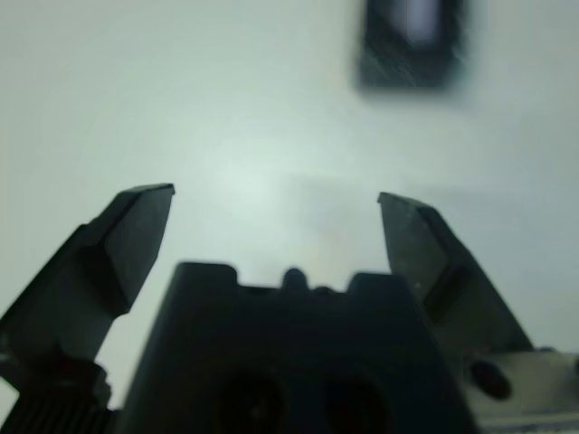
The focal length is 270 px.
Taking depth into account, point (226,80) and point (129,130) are 8.3 centimetres apart.
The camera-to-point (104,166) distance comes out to 20.2 centimetres.
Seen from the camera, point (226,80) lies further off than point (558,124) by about 5.4 centimetres.
